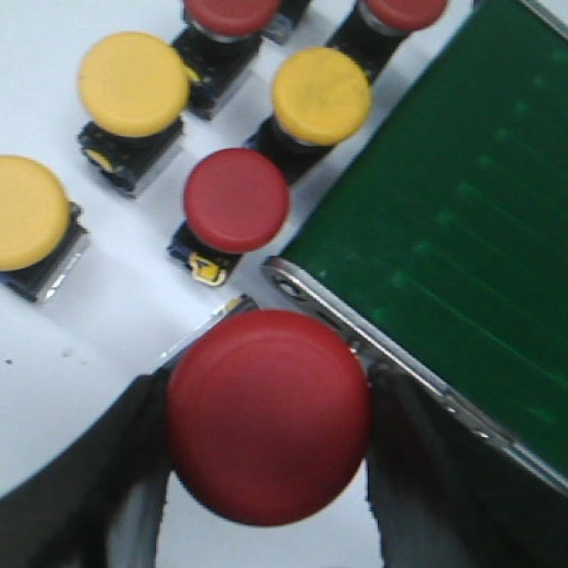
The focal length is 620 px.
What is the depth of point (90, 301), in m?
0.28
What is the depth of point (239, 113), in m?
0.30
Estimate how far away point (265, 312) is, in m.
0.12
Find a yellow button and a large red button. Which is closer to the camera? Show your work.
Yellow button: pixel (6, 214), depth ≈ 20.1 cm
Large red button: pixel (236, 25), depth ≈ 22.7 cm
Depths: 20.1 < 22.7
Closer to the camera: yellow button
